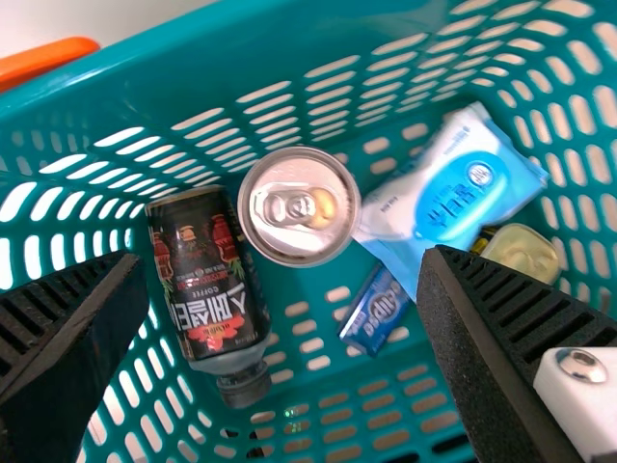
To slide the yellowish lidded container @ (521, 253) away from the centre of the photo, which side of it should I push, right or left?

left

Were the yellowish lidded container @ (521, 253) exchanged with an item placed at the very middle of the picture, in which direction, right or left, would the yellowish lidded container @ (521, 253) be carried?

left

